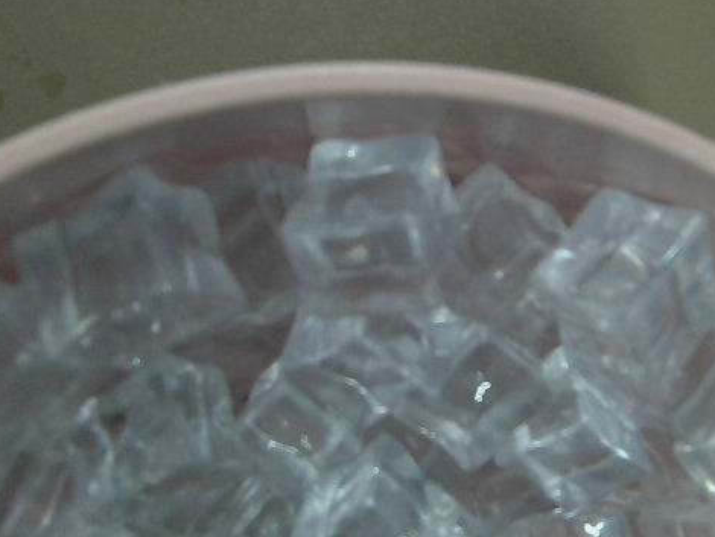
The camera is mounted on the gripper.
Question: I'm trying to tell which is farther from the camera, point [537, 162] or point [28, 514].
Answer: Point [28, 514] is further.

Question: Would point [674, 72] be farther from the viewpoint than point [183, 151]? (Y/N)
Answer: Y

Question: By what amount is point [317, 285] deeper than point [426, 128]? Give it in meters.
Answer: The gap is 0.024 metres.

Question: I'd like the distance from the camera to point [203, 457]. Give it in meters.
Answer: The camera is 0.130 metres from point [203, 457].

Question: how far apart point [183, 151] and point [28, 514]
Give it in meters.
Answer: approx 0.075 metres

